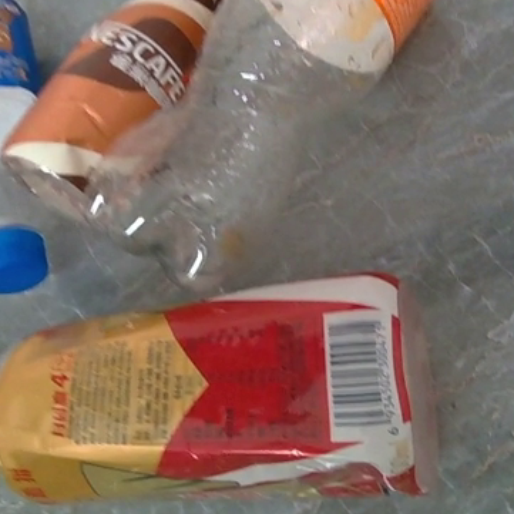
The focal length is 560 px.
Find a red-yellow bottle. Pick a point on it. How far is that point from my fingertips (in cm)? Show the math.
Where the fingertips would meet: pixel (269, 451), depth ≈ 9.3 cm
Red-yellow bottle: pixel (219, 403), depth ≈ 15.6 cm
Forward = object depth - fingertip depth = 15.6 - 9.3 = 6.3 cm
Right of the fingertips ≈ -1.4 cm
Down from the fingertips ≈ 1.0 cm
Distance = sqrt(forward^2 + right^2 + down^2) = sqrt(6.3^2 + (-1.4)^2 + 1.0^2) = 6.5 cm
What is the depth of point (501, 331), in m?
0.198
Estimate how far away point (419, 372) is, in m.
0.166
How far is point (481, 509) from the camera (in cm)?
18.2
